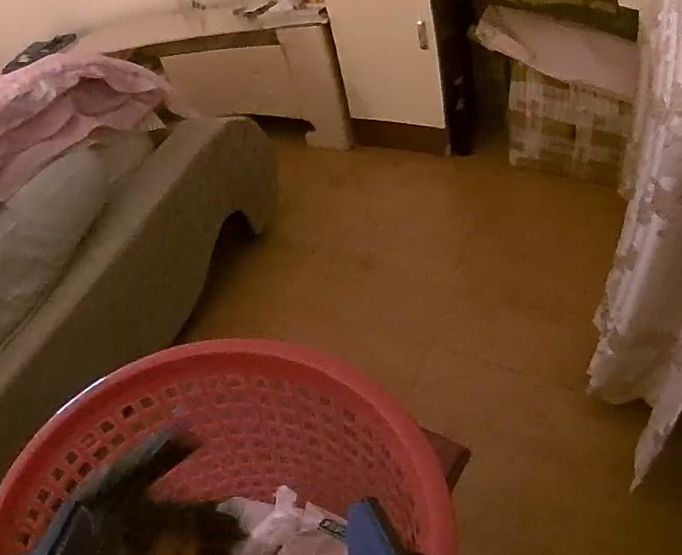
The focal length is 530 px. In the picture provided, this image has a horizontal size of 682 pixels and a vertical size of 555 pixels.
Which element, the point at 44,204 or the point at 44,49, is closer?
the point at 44,204

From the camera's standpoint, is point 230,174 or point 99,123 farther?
point 230,174

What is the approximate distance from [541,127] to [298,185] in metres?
0.657

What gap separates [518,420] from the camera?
786 millimetres

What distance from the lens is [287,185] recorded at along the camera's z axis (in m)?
1.394

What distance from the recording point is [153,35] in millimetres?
1612

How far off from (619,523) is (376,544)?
721mm

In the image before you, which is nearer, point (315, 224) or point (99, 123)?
point (99, 123)

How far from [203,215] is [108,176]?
0.205m

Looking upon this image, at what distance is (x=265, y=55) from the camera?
4.585 ft

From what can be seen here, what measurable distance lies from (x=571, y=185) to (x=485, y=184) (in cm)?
22.8

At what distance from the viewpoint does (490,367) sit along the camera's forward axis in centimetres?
87.4

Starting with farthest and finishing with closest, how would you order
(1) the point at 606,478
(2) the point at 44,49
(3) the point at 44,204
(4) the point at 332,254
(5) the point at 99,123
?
(2) the point at 44,49, (4) the point at 332,254, (5) the point at 99,123, (3) the point at 44,204, (1) the point at 606,478

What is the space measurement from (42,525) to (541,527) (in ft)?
2.152

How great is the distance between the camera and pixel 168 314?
972 mm

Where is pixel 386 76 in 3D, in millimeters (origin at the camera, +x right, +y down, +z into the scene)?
(139, -529, 1328)

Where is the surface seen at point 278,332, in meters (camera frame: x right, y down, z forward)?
(-0.120, 0.104, 1.007)

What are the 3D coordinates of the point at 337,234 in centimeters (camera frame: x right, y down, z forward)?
(-0.6, -9.7, 120.7)

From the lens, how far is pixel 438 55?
1218 mm

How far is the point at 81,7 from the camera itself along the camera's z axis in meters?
2.020

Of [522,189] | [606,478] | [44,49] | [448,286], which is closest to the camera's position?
[606,478]

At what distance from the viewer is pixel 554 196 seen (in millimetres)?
1222

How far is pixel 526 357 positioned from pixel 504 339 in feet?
0.182
